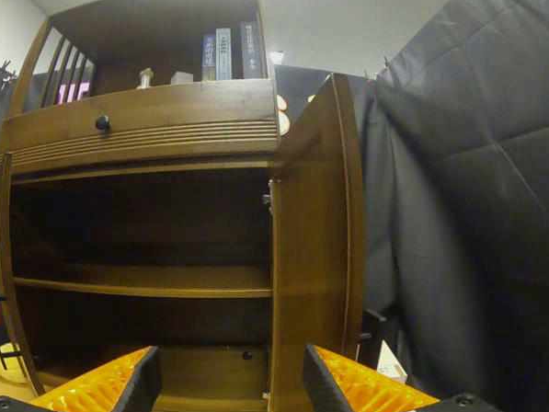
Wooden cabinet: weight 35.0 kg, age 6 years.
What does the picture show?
A brown wooden cabinet with empty lower shelves and books on top stands beside dark hanging fabric, with orange gripper fingers in the foreground.

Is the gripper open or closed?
The gripper is open.

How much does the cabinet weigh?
The cabinet weighs 35.0 kg.

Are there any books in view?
Yes, there are a few books standing upright.

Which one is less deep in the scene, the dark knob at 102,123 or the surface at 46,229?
dark knob at 102,123

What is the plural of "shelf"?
The plural of "shelf" is "shelves".

